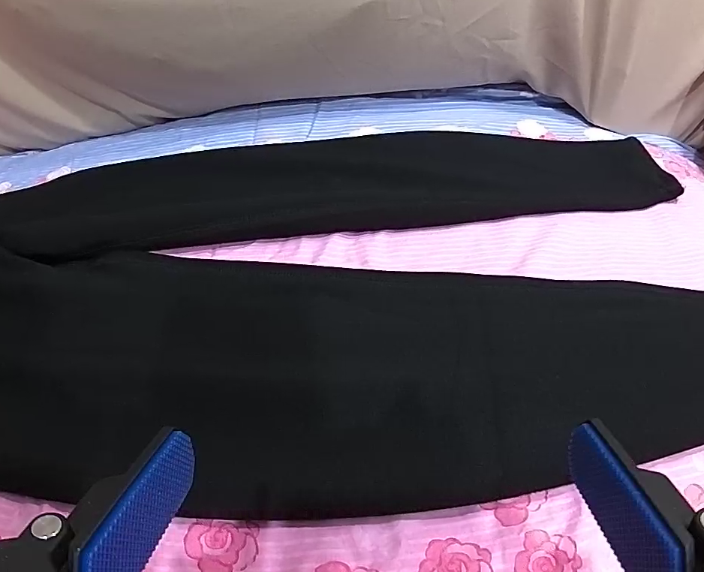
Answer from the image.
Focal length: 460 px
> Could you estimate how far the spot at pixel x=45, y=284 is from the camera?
0.309 meters
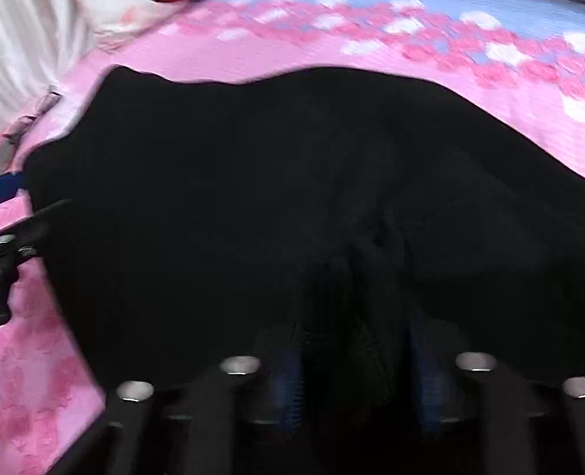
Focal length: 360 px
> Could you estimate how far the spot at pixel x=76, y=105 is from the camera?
0.430 meters
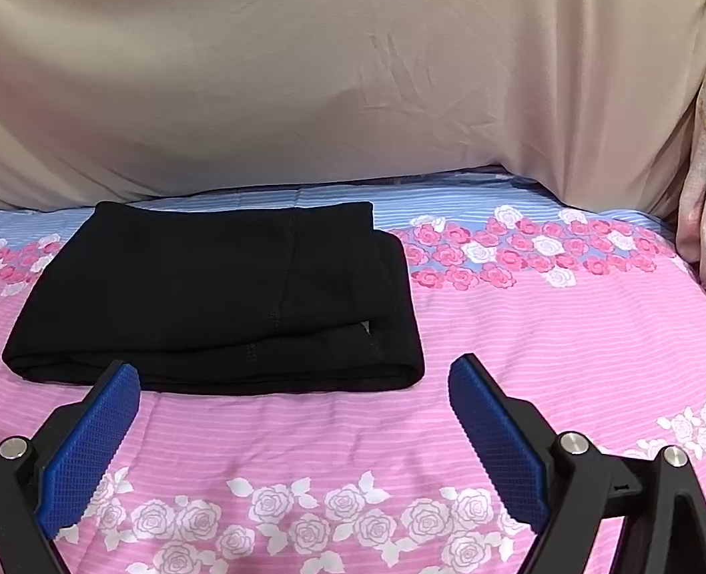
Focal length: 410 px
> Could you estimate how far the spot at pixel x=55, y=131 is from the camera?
0.333 meters
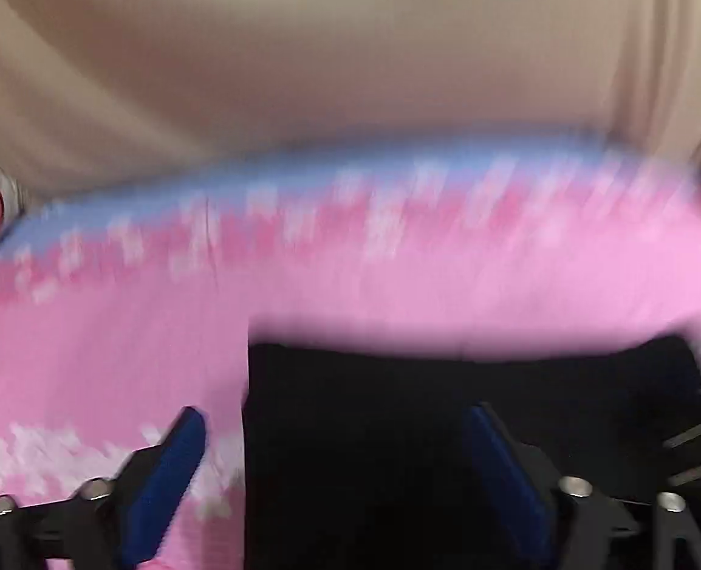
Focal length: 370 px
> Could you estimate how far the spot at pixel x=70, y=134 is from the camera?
0.367 meters
